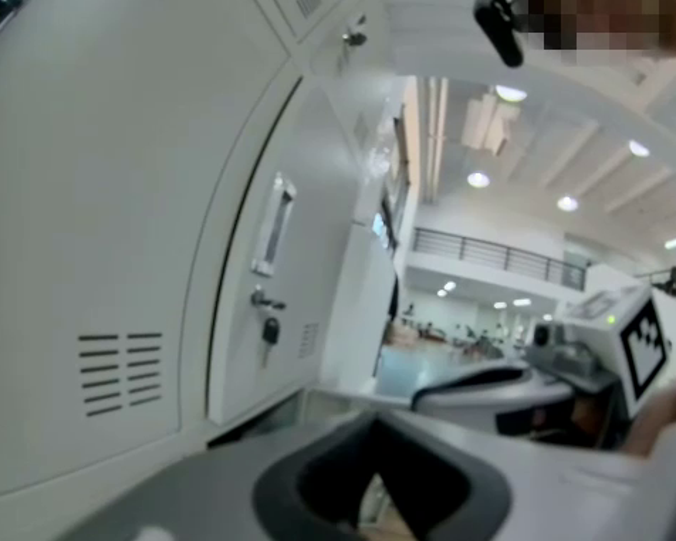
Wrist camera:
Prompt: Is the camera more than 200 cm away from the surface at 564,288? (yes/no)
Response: Yes.

